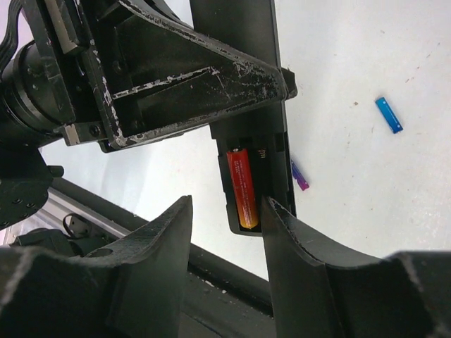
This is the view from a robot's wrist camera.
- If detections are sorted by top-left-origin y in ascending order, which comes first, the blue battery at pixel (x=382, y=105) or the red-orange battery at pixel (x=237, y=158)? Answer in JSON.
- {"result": "the blue battery"}
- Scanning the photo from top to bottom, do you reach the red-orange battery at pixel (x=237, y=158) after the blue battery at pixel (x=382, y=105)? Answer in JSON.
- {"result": "yes"}
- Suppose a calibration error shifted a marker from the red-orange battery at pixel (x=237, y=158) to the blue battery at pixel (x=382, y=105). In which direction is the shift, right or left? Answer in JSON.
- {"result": "right"}
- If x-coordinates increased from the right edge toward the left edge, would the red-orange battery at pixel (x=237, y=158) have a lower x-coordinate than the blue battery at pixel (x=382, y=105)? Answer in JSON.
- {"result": "no"}
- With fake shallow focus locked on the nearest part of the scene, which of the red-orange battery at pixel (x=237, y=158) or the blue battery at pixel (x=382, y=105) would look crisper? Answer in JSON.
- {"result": "the red-orange battery"}
